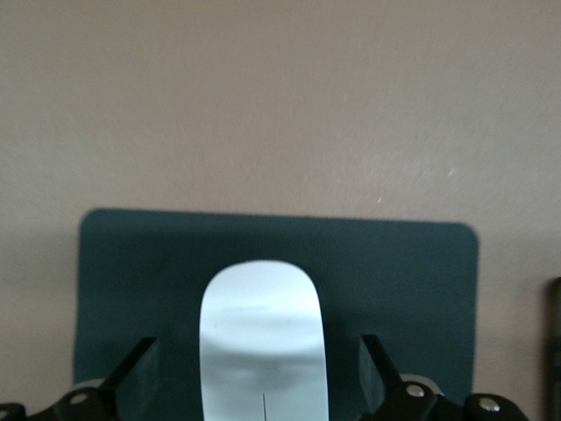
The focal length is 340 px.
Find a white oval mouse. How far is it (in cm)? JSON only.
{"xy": [263, 342], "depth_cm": 15.7}
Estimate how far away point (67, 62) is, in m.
0.167
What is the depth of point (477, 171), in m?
0.167
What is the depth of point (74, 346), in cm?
17.2
